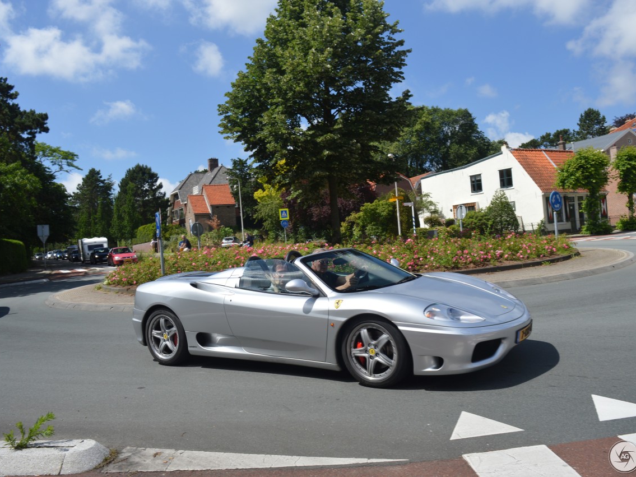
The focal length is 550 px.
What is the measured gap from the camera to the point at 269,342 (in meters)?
5.70

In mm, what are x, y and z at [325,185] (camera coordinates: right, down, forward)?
(282, -2044, 21031)

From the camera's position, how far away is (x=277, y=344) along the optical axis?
5642mm

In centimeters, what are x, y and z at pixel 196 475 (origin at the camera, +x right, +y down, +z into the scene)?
(-77, 151, 352)

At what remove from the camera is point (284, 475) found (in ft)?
11.2

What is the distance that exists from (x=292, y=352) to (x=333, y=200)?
49.8 ft

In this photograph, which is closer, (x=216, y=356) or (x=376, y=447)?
(x=376, y=447)

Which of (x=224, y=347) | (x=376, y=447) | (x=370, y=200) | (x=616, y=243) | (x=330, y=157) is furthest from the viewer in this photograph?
(x=370, y=200)

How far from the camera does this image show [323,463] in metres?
3.54

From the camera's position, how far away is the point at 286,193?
4396 cm

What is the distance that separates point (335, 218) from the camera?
806 inches

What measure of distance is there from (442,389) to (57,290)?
19.7m

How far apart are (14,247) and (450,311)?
121 ft

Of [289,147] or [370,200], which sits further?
[370,200]

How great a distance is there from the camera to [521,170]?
4190cm

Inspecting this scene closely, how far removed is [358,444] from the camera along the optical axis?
3.81 m

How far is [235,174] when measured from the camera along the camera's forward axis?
6196 centimetres

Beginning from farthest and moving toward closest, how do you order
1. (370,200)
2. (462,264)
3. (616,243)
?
(370,200)
(616,243)
(462,264)

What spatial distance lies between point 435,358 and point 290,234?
4362cm

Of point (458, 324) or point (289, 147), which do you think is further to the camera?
point (289, 147)

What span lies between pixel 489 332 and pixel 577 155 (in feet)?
121

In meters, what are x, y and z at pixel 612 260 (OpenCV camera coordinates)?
(8.19, 0.62, 15.04)

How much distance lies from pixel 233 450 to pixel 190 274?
3.47 metres
